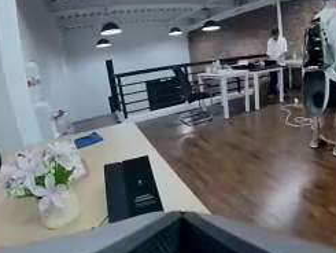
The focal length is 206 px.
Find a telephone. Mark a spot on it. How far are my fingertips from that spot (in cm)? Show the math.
Where the fingertips would meet: at (171, 206), depth ≈ 10.7 cm
Telephone: at (135, 185), depth ≈ 45.4 cm
Ahead = object depth - fingertip depth = 45.4 - 10.7 = 34.7 cm
Right of the fingertips ≈ -10.8 cm
Down from the fingertips ≈ 12.2 cm
Total distance = √(ahead² + right² + down²) = √(34.7² + (-10.8)² + 12.2²) = 38.3 cm
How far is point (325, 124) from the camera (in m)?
2.562
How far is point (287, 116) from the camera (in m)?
3.143
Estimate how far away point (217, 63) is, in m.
3.578
